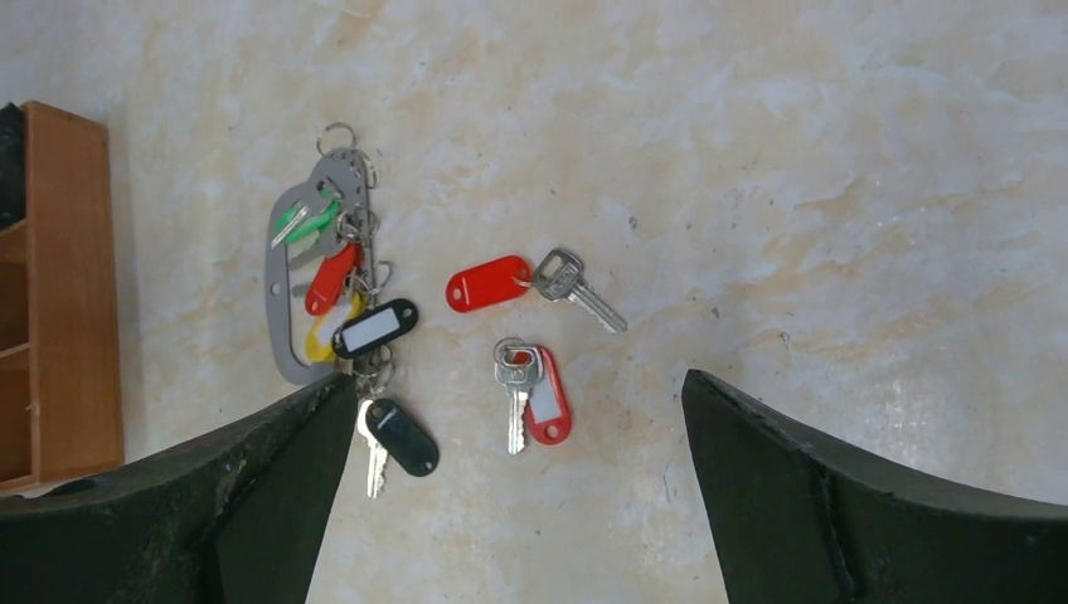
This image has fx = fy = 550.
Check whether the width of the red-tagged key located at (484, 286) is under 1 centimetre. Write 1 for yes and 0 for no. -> 0
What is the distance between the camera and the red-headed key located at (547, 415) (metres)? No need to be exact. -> 0.26
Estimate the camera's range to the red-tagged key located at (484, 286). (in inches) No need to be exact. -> 11
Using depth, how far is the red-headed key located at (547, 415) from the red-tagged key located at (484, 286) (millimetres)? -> 73
